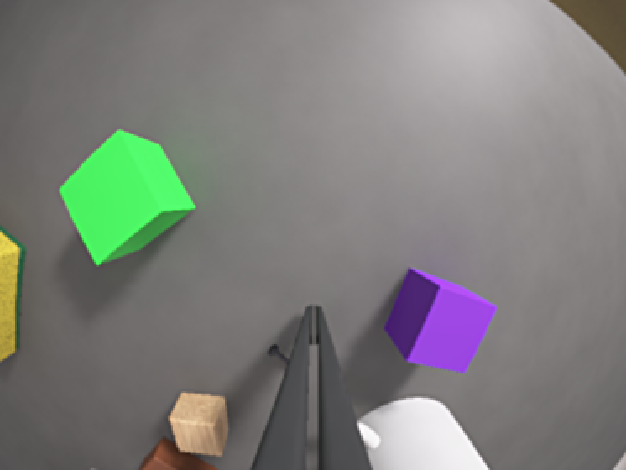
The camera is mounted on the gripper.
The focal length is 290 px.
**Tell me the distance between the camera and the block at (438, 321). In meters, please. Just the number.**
0.120

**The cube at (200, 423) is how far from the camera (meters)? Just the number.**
0.130

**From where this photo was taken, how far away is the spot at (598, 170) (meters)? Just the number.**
0.160

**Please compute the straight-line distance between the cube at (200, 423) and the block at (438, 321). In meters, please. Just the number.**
0.137

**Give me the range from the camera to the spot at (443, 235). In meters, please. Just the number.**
0.156

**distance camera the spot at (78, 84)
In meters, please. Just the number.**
0.129

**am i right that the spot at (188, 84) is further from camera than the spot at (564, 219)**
no

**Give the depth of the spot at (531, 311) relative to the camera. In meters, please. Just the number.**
0.167

